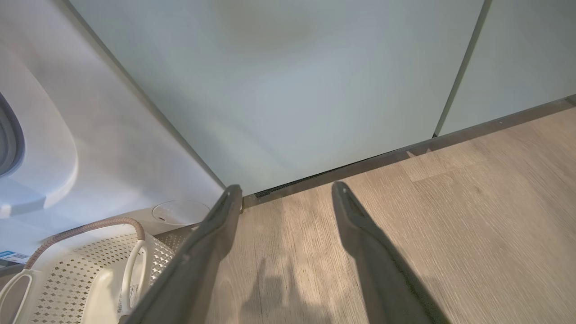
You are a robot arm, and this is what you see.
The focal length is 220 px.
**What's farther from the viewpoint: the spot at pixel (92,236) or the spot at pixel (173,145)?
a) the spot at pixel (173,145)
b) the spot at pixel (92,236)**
b)

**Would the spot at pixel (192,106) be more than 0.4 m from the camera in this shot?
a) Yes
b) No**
b)

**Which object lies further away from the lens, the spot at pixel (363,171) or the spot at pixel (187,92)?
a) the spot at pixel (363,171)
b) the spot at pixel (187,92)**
a)

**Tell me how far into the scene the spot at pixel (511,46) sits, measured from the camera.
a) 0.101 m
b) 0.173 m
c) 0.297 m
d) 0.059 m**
c)

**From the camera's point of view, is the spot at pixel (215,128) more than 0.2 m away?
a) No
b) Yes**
b)

